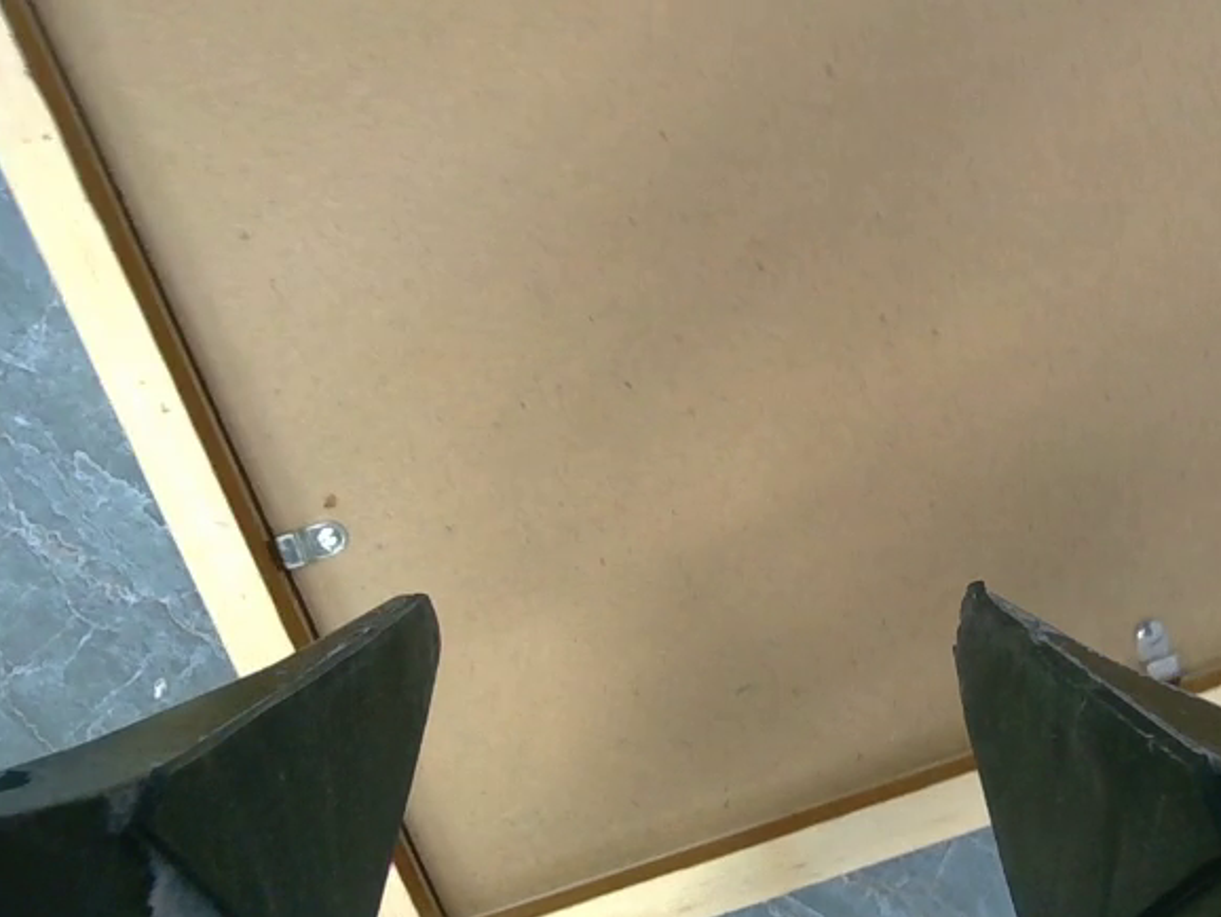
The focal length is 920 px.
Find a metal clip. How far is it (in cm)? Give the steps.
Position in the image: (313, 544)
Opposite edges: (280, 554), (347, 530)
Apparent size = √((347 − 280)² + (554 − 530)²) = 71 px
Physical size ≈ 1.6 cm
Depth = focal length × physical size ÷ apparent size = 920 × 1.6 ÷ 71 = 20.7 cm
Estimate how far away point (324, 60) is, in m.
0.200
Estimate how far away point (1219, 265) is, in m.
0.212
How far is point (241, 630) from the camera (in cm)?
20.4
